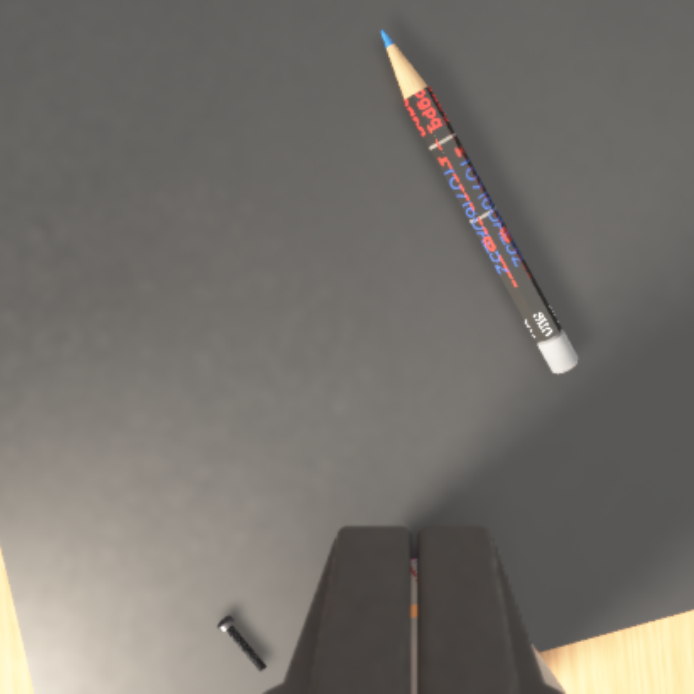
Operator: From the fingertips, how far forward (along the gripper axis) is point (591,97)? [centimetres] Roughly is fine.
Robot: 24
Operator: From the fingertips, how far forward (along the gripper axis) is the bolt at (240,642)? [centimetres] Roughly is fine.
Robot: 19
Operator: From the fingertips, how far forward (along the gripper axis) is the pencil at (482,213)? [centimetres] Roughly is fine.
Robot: 22
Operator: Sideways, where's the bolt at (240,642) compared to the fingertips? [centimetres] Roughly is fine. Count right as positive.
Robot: -6
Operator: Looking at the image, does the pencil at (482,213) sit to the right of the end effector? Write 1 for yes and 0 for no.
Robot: 1
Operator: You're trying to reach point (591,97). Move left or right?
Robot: right
